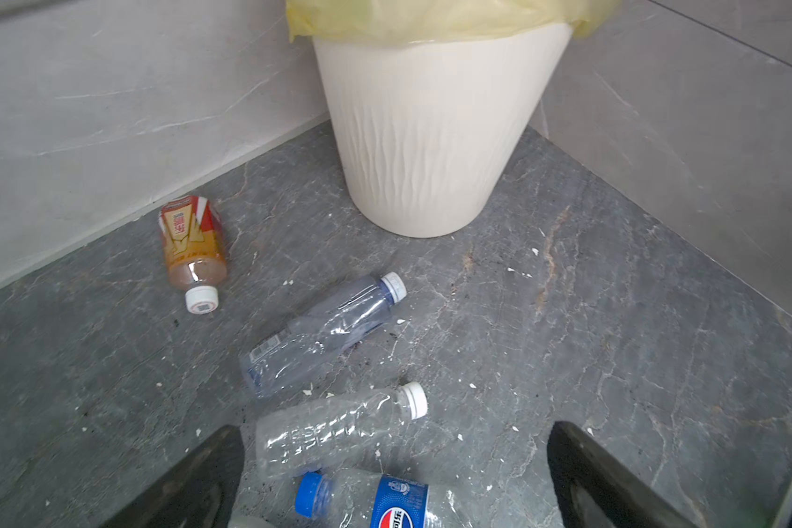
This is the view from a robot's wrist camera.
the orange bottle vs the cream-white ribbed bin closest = The cream-white ribbed bin
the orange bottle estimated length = 13.6 centimetres
